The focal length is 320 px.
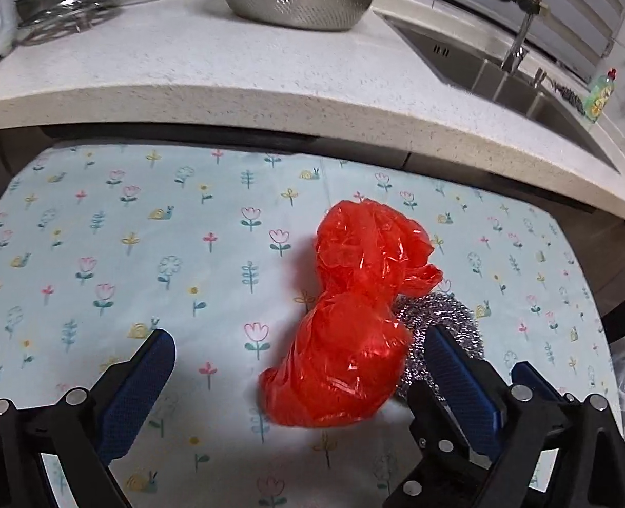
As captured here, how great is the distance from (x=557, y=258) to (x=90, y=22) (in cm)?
72.8

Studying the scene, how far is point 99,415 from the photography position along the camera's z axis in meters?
0.060

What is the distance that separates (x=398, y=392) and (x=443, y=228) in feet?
0.543

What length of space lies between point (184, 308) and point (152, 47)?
0.910ft

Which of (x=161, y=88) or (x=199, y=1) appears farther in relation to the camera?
(x=199, y=1)

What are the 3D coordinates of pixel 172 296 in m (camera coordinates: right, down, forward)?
(-0.092, 0.029, 0.192)

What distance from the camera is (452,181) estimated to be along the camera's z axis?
1.081 feet

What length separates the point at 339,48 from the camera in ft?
1.068

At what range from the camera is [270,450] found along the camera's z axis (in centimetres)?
15.1

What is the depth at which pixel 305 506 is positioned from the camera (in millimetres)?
134

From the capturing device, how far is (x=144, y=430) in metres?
0.141

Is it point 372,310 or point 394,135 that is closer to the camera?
point 372,310

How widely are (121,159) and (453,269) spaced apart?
0.318m

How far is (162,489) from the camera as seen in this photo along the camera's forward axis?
123mm

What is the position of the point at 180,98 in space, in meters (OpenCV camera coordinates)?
(-0.110, -0.129, 0.224)

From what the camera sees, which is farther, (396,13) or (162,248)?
(396,13)

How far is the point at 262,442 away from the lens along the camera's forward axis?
0.153 m

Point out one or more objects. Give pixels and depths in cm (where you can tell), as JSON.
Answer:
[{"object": "crumpled red plastic bag", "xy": [350, 314], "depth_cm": 13.4}, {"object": "steel wool scrubber", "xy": [444, 318]}, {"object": "flowered tablecloth", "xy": [101, 264], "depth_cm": 19.2}, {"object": "counter", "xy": [192, 62], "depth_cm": 24.0}]
